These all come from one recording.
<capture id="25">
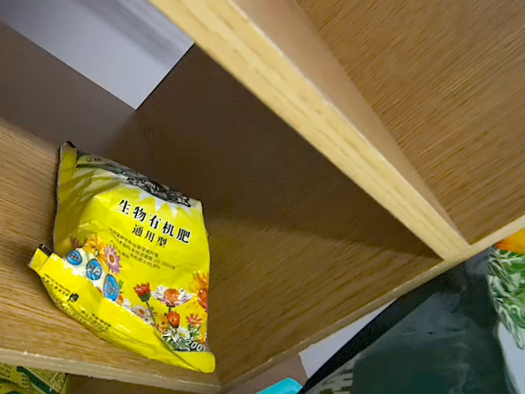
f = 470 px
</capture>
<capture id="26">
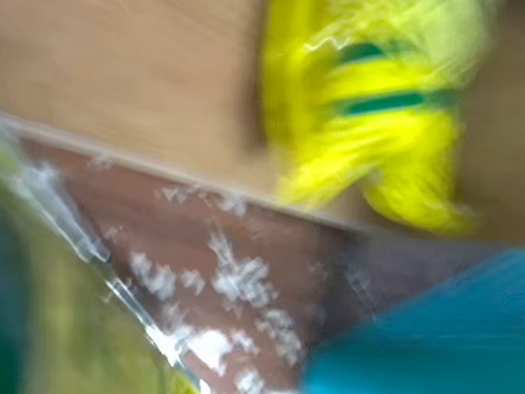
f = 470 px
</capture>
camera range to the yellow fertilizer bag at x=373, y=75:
16.3 centimeters
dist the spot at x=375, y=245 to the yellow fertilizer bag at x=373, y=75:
13.6 centimeters
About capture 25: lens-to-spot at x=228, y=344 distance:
31.5 centimeters
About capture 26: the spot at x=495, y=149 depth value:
23.5 centimeters
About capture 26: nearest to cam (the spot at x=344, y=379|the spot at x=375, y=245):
the spot at x=344, y=379
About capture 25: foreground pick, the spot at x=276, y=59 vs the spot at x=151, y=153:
the spot at x=276, y=59
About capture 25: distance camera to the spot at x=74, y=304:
20.8 centimeters
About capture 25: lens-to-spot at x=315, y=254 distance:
30.6 centimeters
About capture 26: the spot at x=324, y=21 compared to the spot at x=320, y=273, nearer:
the spot at x=324, y=21
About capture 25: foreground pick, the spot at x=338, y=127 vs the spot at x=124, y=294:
the spot at x=338, y=127
